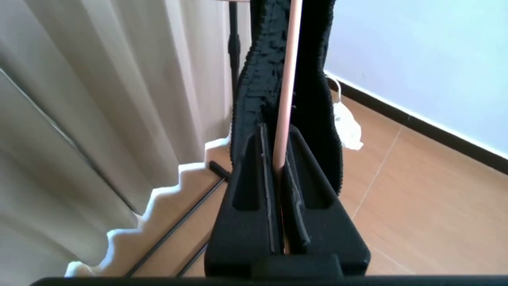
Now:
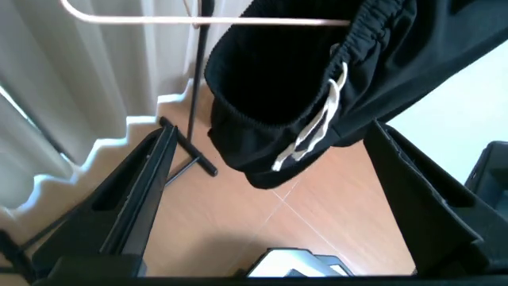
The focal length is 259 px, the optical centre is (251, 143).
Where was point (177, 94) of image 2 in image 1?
[222, 138]
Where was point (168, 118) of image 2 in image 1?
[216, 162]
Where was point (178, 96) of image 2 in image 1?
[223, 140]
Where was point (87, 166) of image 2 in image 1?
[148, 214]
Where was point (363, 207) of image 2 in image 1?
[443, 226]
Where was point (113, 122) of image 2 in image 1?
[167, 173]
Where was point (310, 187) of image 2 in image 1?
[374, 210]
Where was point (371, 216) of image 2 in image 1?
[456, 235]
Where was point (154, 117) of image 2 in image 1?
[203, 163]
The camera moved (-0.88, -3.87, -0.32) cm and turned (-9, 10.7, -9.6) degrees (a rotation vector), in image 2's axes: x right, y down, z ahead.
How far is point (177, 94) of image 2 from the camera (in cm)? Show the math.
In image 1: (222, 138)
Lens distortion: small
Corrected for the turn = (222, 138) rotated by (9, -10.7, 9.6) degrees = (175, 87)
Shift in y = 87 - 94 = -7 px, too small to triangulate
Depth ~ 142.8 cm
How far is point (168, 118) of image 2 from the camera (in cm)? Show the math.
In image 1: (216, 162)
Lens distortion: small
Corrected for the turn = (216, 162) rotated by (9, -10.7, 9.6) degrees = (165, 111)
Shift in y = 111 - 118 = -7 px, too small to triangulate
Depth ~ 137.3 cm
